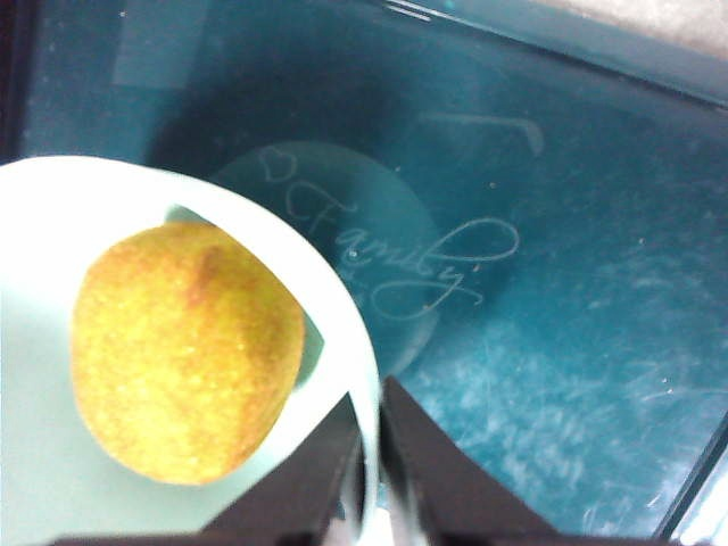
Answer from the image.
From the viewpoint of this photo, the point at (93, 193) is 4 inches away.
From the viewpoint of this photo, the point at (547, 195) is 6 inches away.
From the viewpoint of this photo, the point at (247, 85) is 6 inches away.
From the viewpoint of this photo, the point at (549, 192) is 6 inches away.
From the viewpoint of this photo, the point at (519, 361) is 6 inches away.
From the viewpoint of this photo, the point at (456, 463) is 3 inches away.
